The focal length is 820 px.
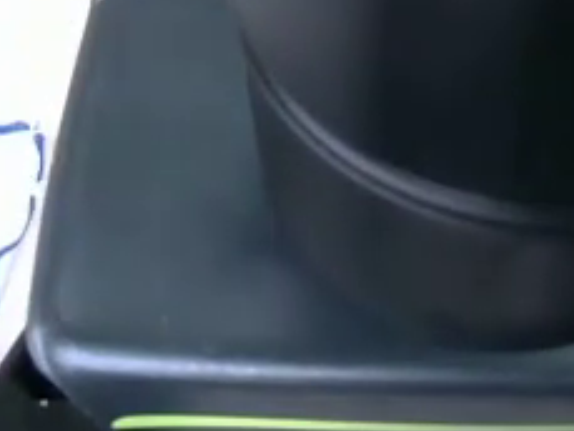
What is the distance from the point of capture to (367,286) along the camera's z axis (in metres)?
0.07

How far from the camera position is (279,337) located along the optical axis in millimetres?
69

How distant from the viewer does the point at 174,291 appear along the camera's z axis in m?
0.07

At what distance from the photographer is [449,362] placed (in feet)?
0.22

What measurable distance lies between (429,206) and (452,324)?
1.7 centimetres

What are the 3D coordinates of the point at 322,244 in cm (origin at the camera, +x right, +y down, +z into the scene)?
(0.3, 0.2, 6.5)

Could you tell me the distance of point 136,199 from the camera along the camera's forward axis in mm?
73

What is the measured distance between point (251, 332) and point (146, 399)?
0.01 meters

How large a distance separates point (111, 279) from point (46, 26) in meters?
0.10

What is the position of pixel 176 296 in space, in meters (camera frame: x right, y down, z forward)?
(-0.009, 0.007, 0.071)

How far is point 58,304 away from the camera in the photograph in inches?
2.78

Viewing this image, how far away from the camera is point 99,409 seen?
0.08 m

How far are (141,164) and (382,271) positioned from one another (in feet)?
0.08

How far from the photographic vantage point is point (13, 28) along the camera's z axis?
0.15m

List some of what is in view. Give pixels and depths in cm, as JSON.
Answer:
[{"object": "dark bottle", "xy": [477, 329], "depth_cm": 6.4}]
